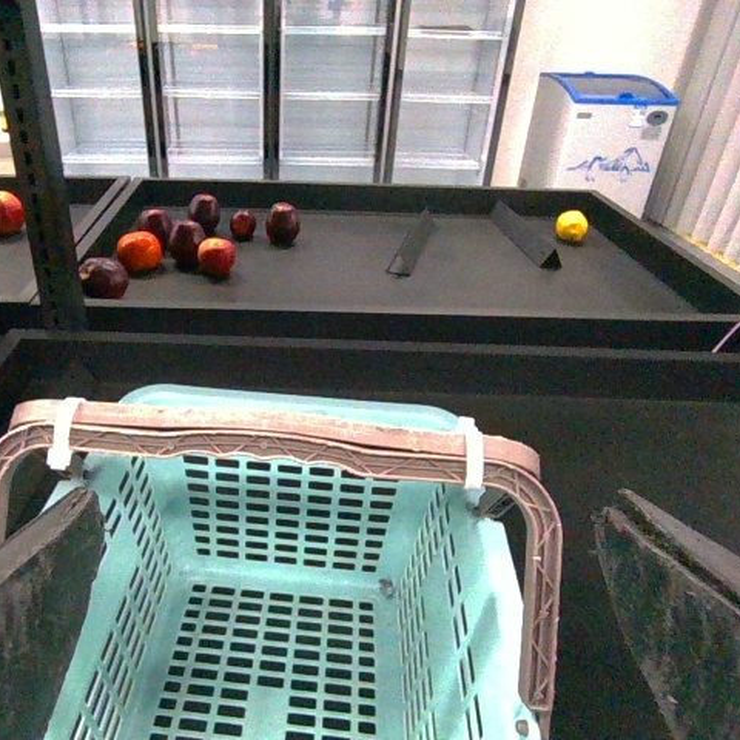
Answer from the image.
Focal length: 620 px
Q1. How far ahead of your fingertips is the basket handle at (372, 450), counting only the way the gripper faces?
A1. 6.5 in

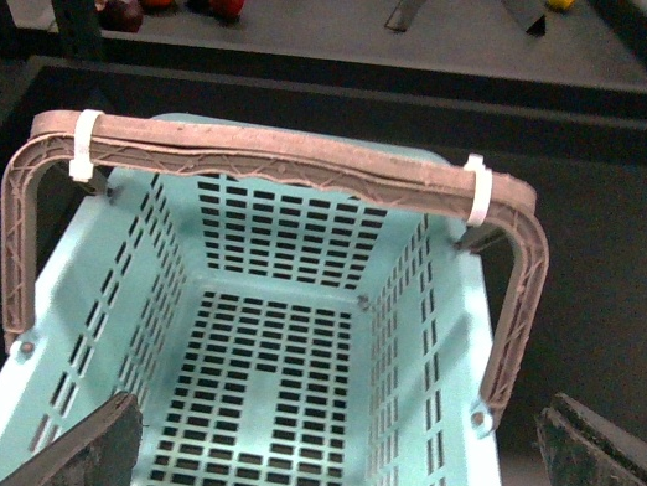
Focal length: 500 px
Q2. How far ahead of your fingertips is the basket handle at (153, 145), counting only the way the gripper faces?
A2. 6.0 in

